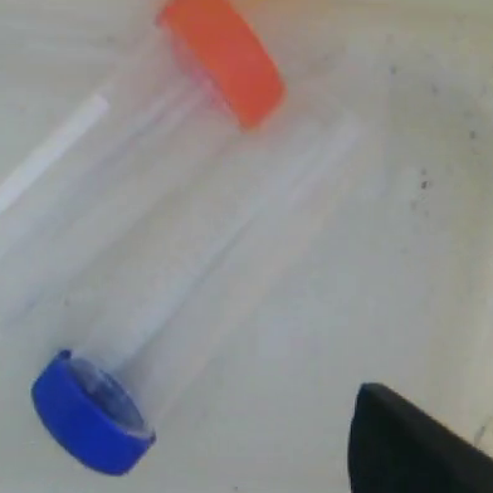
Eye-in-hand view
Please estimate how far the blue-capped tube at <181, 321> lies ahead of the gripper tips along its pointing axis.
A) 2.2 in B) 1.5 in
A
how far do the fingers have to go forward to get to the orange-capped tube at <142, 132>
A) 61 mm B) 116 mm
A
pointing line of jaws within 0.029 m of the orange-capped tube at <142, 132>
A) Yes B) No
B
